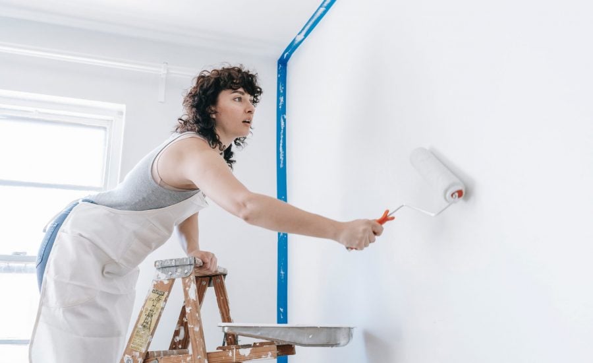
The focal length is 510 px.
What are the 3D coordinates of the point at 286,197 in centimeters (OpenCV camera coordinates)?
(-4, 7, 223)

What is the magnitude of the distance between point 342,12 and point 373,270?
0.94 meters

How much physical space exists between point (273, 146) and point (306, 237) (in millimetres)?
532

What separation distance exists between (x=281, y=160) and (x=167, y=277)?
1018mm

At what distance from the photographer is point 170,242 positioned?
6.69 ft

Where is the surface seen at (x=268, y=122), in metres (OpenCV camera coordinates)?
(-0.13, -0.27, 2.33)

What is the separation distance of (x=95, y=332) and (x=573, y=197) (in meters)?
1.18

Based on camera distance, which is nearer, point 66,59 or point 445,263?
point 445,263

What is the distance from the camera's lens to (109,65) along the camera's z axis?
83.1 inches

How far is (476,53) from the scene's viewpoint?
110 cm

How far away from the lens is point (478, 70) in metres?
1.09

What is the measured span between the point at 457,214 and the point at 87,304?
0.97m

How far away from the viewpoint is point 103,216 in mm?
1391

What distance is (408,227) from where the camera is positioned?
130 cm

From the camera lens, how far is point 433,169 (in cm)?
110

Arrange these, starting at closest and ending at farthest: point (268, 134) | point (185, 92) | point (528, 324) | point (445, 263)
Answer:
point (528, 324), point (445, 263), point (185, 92), point (268, 134)

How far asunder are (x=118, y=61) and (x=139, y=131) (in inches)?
11.8

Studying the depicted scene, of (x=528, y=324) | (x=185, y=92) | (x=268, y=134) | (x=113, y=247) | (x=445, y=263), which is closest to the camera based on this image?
(x=528, y=324)

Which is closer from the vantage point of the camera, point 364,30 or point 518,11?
point 518,11

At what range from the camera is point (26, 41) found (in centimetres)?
207

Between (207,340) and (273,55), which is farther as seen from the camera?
(273,55)

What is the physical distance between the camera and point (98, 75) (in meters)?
2.14

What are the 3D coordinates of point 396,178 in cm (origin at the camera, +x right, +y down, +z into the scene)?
(27, -1, 136)
